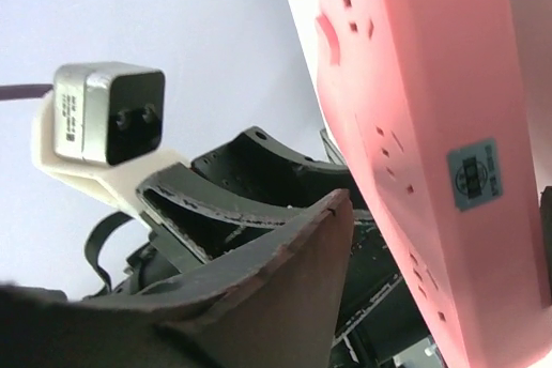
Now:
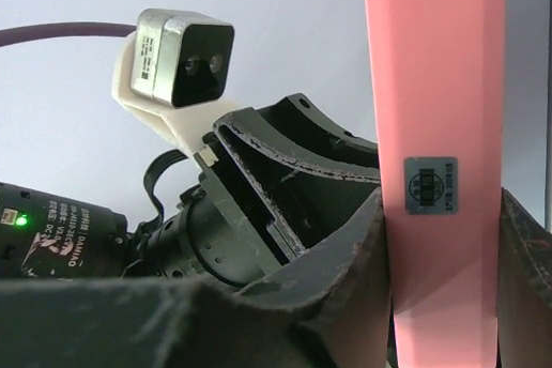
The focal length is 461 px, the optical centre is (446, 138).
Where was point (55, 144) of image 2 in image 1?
out of view
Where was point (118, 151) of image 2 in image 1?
[40, 254]
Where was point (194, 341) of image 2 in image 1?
on the gripper
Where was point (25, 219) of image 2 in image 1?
out of view
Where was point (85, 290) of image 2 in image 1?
on the gripper
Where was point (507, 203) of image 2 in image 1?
on the gripper
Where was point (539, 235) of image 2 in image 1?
on the gripper
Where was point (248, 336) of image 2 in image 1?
on the gripper
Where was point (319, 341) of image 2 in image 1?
on the gripper
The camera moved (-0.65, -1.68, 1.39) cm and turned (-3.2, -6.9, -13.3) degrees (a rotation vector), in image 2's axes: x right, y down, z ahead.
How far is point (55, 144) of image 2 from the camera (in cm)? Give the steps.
Match in image 1: out of view, so can't triangulate
Estimated depth ≈ 54.7 cm
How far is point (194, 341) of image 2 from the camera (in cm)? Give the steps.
Match in image 1: it moves with the camera, so can't triangulate
Estimated depth ≈ 3.6 cm
